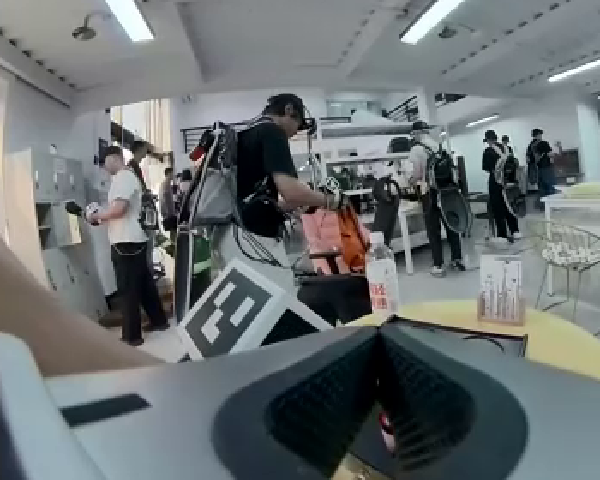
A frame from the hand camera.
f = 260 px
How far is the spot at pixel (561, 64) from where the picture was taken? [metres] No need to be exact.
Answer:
2.32 m from the camera.
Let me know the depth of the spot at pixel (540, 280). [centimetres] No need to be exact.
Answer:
Maybe 170 cm.
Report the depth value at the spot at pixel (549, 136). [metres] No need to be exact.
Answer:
Looks like 2.89 m.
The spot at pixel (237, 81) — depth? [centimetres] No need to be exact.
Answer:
It's about 316 cm away.
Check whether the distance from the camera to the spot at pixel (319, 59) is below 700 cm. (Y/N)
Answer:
Y
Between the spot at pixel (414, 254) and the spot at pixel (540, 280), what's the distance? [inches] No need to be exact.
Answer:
It comes to 68 in.
